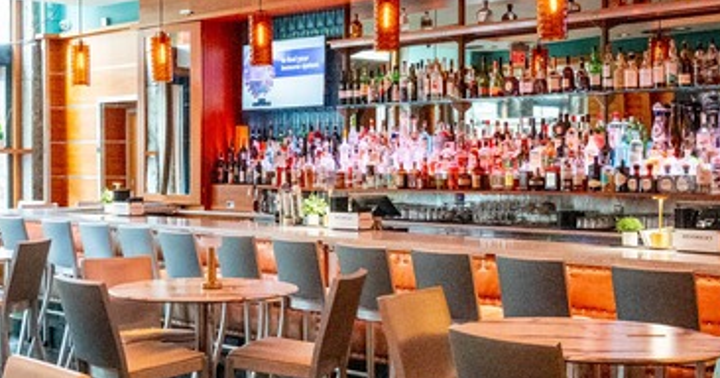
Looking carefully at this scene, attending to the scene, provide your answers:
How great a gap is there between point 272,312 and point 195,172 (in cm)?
328

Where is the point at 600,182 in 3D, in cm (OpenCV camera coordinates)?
(159, -4, 756)

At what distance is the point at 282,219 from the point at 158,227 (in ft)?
3.11

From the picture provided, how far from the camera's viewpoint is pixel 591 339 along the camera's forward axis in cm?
351

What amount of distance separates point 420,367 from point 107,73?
868 centimetres

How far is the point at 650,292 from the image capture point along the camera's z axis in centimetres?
452

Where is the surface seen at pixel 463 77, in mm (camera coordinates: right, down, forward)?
(762, -833, 8399)

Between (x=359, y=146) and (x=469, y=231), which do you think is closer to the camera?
(x=469, y=231)

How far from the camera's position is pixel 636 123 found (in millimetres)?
7557

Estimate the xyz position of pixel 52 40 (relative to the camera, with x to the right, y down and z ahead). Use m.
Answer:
(-3.52, -1.70, 12.27)

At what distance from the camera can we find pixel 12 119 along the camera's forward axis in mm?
12460

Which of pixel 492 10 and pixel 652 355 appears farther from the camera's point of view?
pixel 492 10

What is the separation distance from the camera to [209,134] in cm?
1005

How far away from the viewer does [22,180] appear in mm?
12517

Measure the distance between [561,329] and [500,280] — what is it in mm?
1356

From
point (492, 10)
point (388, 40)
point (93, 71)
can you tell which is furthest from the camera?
point (93, 71)

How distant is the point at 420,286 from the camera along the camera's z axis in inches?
216

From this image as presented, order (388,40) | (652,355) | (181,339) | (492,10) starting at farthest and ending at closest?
1. (492,10)
2. (388,40)
3. (181,339)
4. (652,355)

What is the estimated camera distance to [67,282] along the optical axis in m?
4.21

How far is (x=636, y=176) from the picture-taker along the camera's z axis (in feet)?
24.3

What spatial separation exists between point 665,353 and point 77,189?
997cm

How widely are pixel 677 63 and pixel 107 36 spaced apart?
21.9ft

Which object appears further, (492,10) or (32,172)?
(32,172)
